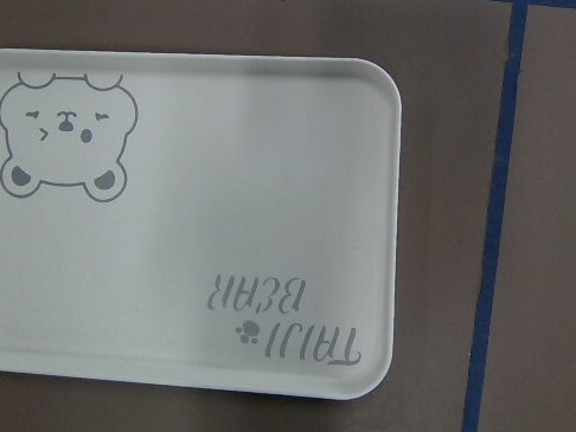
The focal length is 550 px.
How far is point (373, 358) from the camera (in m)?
0.362
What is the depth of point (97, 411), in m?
0.377
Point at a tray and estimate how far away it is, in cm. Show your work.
Location: (172, 218)
Endpoints: (165, 383), (178, 54)
Apparent size = √((178 − 165)² + (383 − 54)²) = 329 px
Physical size ≈ 22.5 cm
Distance from the camera = focal length × physical size / apparent size = 550 × 22.5 / 329 = 37.6 cm
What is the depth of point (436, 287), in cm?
36.5
